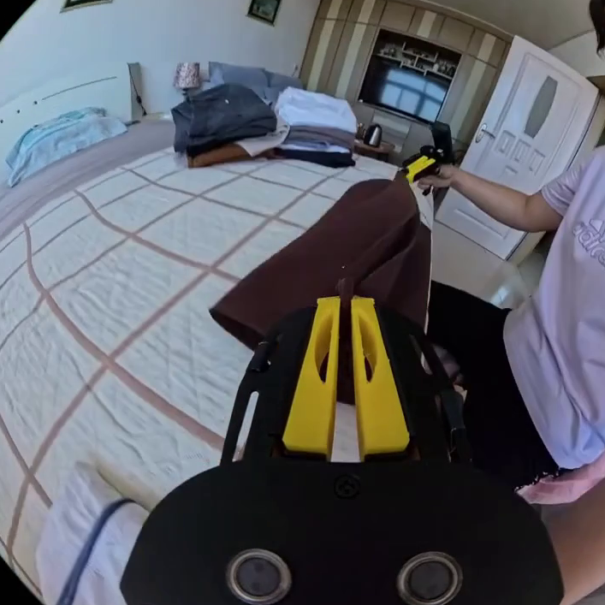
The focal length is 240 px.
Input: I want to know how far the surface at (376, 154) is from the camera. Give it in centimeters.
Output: 251.5 cm
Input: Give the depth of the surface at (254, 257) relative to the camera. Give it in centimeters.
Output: 40.9 cm
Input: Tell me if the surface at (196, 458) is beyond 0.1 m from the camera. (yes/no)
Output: yes
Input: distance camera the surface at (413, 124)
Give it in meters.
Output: 2.922 m
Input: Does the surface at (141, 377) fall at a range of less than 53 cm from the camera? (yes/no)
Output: yes
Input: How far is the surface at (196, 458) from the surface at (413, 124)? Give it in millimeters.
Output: 4436 mm
